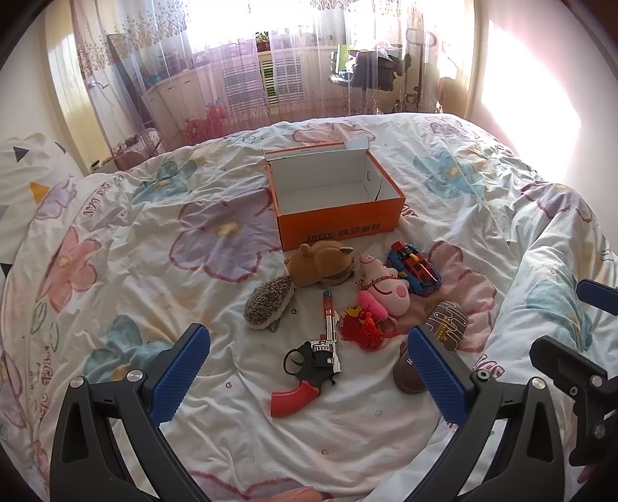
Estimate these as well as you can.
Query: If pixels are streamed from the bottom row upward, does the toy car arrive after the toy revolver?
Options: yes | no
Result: yes
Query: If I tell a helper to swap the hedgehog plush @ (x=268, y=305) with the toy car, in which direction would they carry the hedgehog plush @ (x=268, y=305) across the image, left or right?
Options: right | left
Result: right
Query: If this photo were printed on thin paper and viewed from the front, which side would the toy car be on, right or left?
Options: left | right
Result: right
